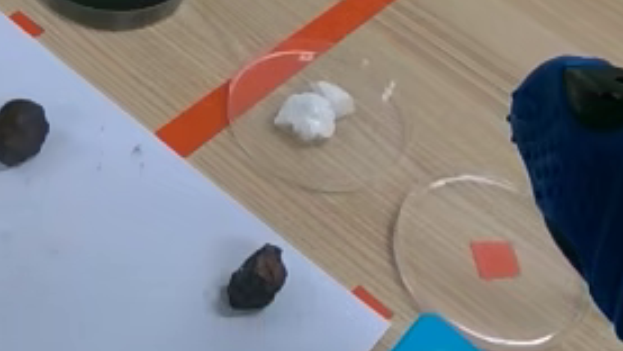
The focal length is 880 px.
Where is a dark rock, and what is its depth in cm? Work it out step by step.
Location: (16, 131)
Endpoints: (5, 106), (31, 158)
Span in pixels = sqrt((31 - 5)^2 + (158 - 106)^2) = 58 px
Actual span ≈ 2.5 cm
Depth = focal length * actual span / span in pixels = 880 * 2.5 / 58 = 37.9 cm
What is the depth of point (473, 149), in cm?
45.3
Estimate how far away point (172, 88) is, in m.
0.44
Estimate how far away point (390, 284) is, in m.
0.38
